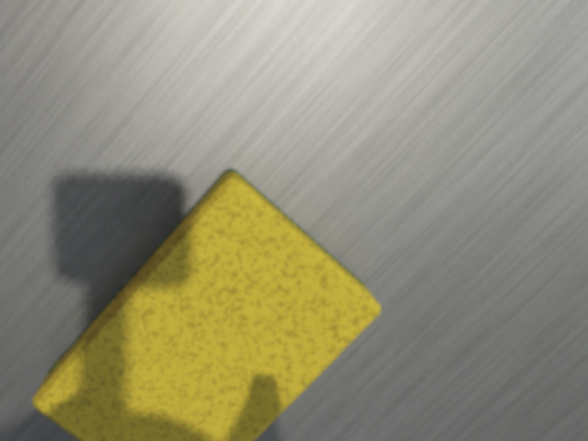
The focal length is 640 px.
What distance separates the sponge @ (206, 342) from the camera in millimetres?
=> 216 mm
If you measured straight from pixel (160, 237) to pixel (156, 234) with a ruler, what would you get in millimetres?
=> 2 mm
Estimate the camera's range to pixel (156, 234). (Unit: millimetres)
=> 232 mm
Please give distance of the sponge @ (206, 342) from pixel (250, 357). (Unit: millimetres)
=> 16 mm
What's the camera's distance to pixel (322, 339) in millimetres?
=> 221 mm
Can you tell how far pixel (304, 40) is from the camera in millimetres?
=> 225 mm
